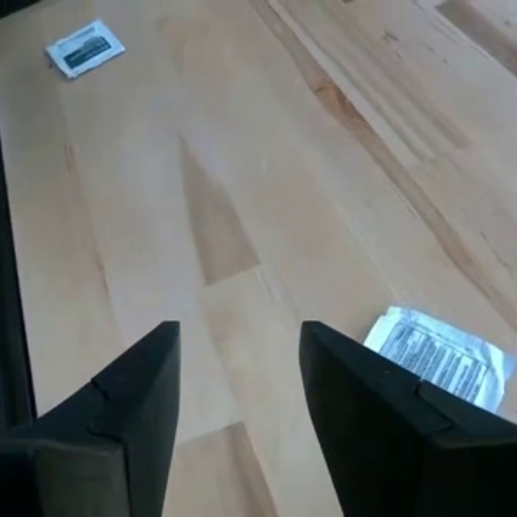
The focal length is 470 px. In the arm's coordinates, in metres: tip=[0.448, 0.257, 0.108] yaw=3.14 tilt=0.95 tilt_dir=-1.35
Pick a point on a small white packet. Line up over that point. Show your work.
Small white packet: at (447, 356)
Spot straight below the gripper: (301, 431)
Error right in the picture: about 0.065 m
Error up in the picture: about 0.028 m
Picture right, in the arm's axes = (cos(yaw), sin(yaw)) = (cos(3.14), sin(3.14)) = (-1.000, 0.002)
Picture up, in the arm's axes = (-sin(yaw), cos(yaw)) = (-0.002, -1.000)
Move = error right * picture right + error up * picture up = 0.065 * (-1.000, 0.002) + 0.028 * (-0.002, -1.000) = (-0.065, -0.028) m
Goal = tip + move = (0.448, 0.257) + (-0.065, -0.028) = (0.383, 0.229) m
Distance to move = sqrt((-0.065)^2 + (-0.028)^2) = 0.071 m
Lined up before the move (within 0.02 m)? 0.071 >= 0.02, so no
